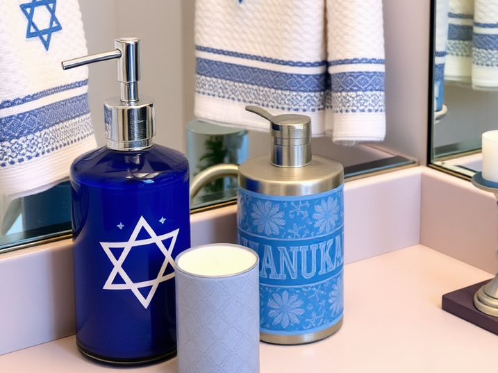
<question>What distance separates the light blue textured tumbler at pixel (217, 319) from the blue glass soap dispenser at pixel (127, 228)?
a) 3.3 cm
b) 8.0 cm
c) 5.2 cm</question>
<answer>b</answer>
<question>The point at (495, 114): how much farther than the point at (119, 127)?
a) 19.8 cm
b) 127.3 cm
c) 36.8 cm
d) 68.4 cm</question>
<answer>a</answer>
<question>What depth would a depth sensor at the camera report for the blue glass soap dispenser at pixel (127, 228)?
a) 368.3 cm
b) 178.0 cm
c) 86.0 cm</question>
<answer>c</answer>
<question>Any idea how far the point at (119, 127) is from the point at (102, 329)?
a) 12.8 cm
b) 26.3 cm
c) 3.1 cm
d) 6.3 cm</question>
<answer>a</answer>
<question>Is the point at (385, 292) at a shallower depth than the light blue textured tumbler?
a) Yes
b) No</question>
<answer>b</answer>
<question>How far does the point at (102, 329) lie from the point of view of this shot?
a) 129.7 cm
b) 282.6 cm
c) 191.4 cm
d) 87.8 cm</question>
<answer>d</answer>
